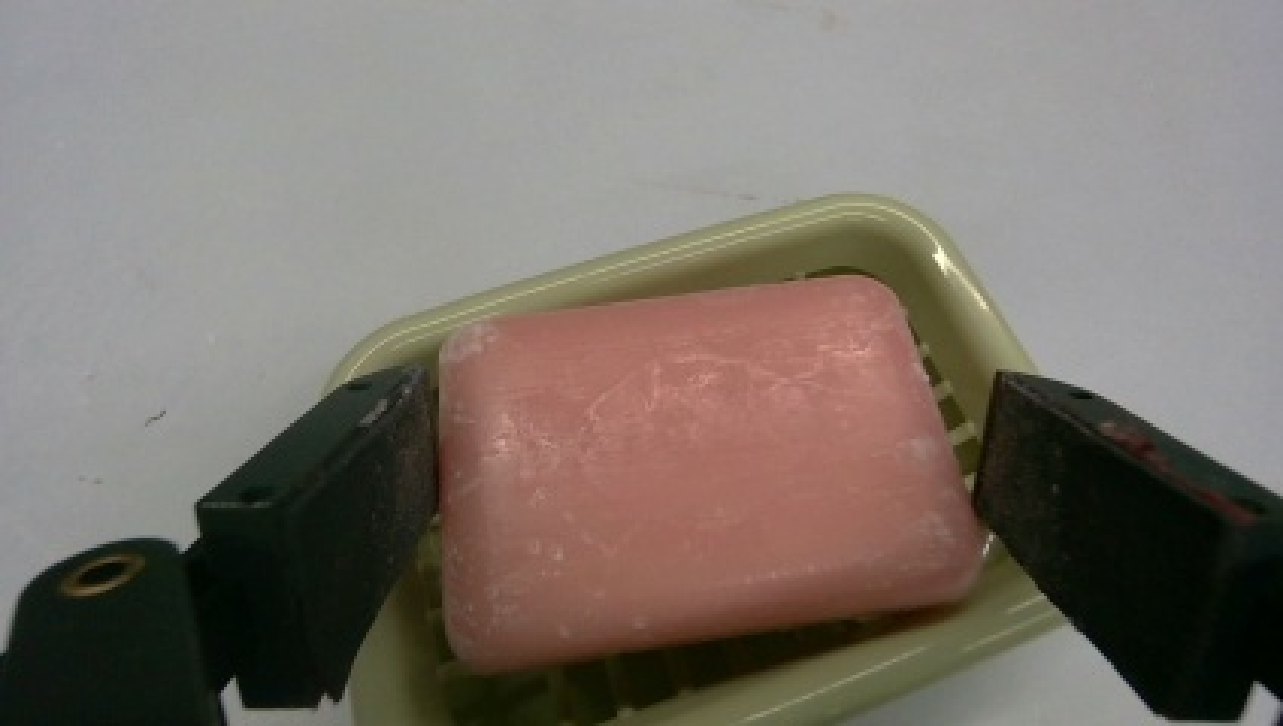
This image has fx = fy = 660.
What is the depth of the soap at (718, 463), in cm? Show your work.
True size: about 7.3 cm
Endpoints: (442, 503), (946, 431)
Size in pixels = sqrt((946 - 442)^2 + (503 - 431)^2) = 509 px
Distance from the camera = focal length * true size / size in pixels = 660 * 7.3 / 509 = 9.5 cm
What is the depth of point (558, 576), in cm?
8.7
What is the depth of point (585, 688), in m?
0.101
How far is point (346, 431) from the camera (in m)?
0.072
